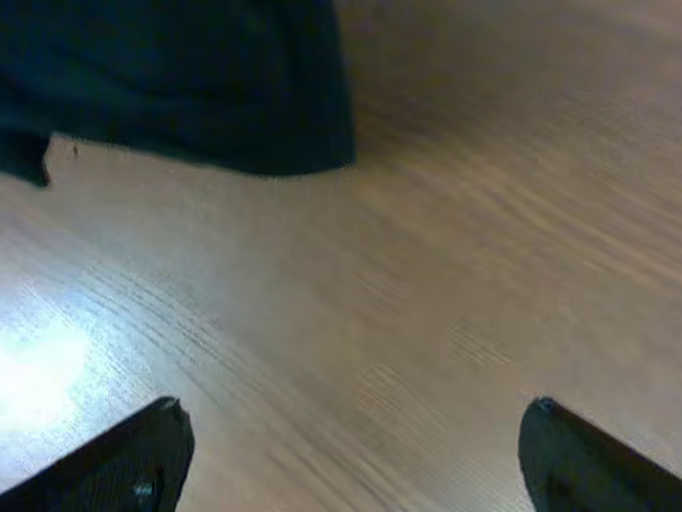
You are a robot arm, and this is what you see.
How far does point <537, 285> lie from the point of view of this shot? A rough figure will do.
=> Roughly 208 millimetres.
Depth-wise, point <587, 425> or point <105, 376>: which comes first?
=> Point <587, 425>, it seems.
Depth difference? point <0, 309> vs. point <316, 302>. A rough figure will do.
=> I'd say 63 millimetres.
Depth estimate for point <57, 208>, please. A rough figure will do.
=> I'd say 298 millimetres.
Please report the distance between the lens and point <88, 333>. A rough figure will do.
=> Its depth is about 280 millimetres.
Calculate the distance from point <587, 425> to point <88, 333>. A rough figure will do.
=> Estimated: 280 millimetres.
